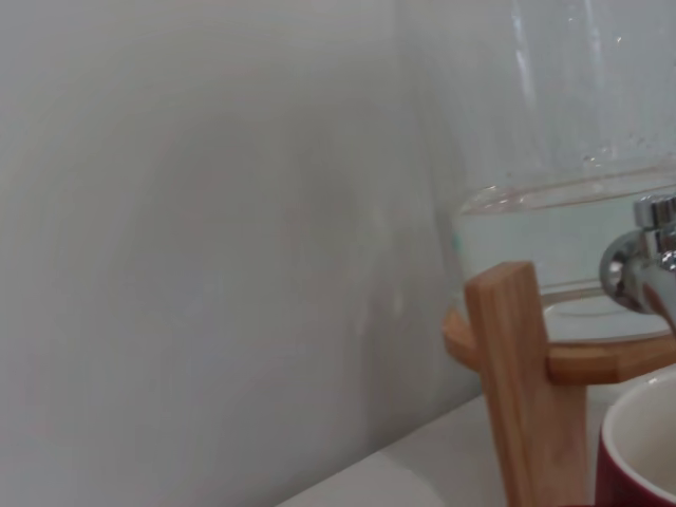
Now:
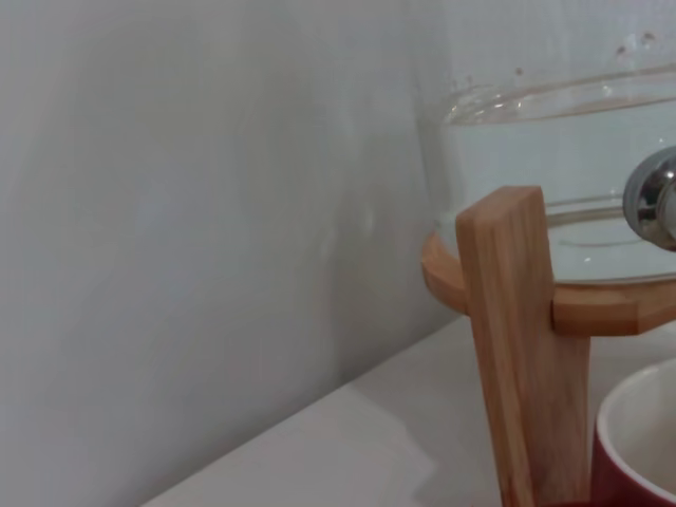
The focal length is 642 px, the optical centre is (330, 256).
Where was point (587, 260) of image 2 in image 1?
[577, 324]
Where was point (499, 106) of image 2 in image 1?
[503, 201]
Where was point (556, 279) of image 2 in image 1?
[550, 339]
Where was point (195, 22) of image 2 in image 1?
[257, 137]
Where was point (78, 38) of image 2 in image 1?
[167, 150]
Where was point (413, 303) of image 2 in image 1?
[440, 380]
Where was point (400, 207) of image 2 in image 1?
[427, 291]
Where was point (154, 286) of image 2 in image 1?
[214, 352]
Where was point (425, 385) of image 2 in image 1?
[450, 452]
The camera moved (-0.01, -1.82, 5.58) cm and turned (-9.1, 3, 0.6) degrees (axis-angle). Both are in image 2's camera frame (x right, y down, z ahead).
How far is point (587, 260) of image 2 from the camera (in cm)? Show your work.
Same point in image 1: (577, 324)
Lens distortion: small
Without the rotation = (577, 324) rotated by (9.1, -3, -0.6) degrees = (538, 219)
Parallax in x = 538 − 587 = -49 px
Pixels from centre = 538 − 330 = 208 px
Depth = (focal length × move right − pixels from centre × move ahead) ÷ parallax = (642 × (-0.01) − 208 × 5.58) ÷ (-49) = (-6.42 − 1160.64) ÷ (-49) = -1167.06 ÷ (-49) = 23.8 cm
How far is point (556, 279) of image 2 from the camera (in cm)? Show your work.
Same point in image 1: (550, 339)
Lens distortion: small
Without the rotation = (550, 339) rotated by (9.1, -3, -0.6) degrees = (512, 234)
Parallax in y = 234 − 279 = -45 px
Pixels from centre = 234 − 256 = -22 px
Depth = (focal length × move down − pixels from centre × move ahead) ÷ parallax = (642 × (-1.82) − (-22) × 5.58) ÷ (-45) = (-1168.44 − (-122.76)) ÷ (-45) = -1045.68 ÷ (-45) = 23.2 cm
